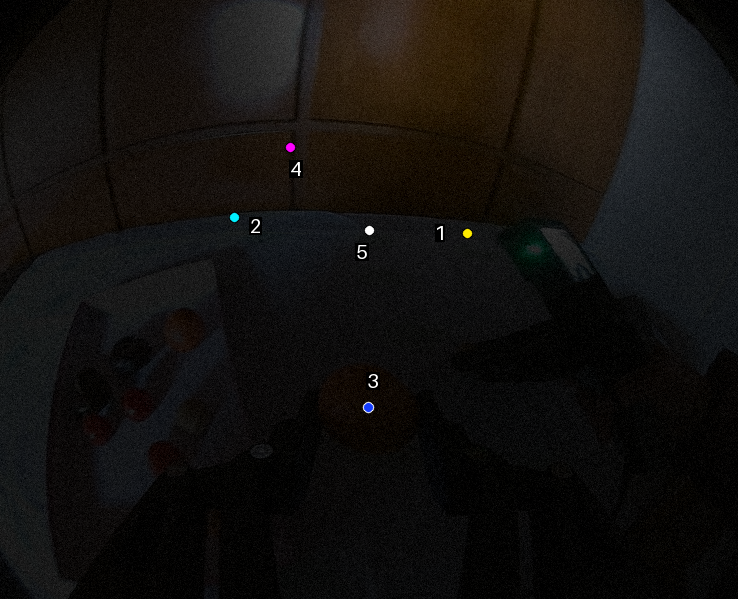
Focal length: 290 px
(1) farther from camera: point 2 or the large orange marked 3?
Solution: Looks like point 2.
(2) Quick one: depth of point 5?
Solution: 0.447 meters from the camera.
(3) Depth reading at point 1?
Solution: Point 1 sits about 0.498 meters away.
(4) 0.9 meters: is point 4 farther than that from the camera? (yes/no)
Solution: No.
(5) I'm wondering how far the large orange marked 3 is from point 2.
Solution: Straight line: 0.449 meters.
